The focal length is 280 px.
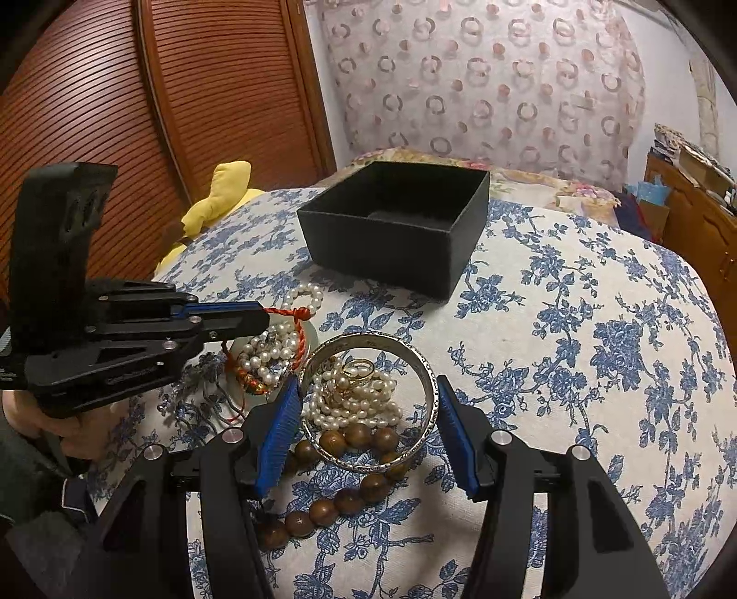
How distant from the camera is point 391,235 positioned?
181mm

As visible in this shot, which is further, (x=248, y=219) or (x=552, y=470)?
(x=248, y=219)

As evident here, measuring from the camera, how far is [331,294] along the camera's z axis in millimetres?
224

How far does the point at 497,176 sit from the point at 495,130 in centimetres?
84.4

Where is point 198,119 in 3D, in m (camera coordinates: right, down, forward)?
(-0.554, -0.629, 0.649)

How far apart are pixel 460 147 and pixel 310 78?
118.9 centimetres

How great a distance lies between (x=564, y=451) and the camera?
0.11m

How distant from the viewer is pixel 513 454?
0.06 meters

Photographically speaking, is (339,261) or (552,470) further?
(339,261)

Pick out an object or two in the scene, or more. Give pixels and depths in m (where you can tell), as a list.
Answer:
- yellow plush toy (217,203): 0.586 m
- open black box (396,231): 0.176 m
- red cord bracelet (300,316)
- silver bangle (369,401)
- gold ring (359,369)

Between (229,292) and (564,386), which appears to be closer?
(564,386)

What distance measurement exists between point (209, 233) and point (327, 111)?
2071 millimetres

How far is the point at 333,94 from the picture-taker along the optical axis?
1.77 metres

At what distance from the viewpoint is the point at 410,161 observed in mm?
1239

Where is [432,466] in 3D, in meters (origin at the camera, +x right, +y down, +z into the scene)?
(0.032, 0.077, 0.122)

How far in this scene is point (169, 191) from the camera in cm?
69.2

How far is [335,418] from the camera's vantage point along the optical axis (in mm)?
146

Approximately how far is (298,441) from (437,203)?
248mm
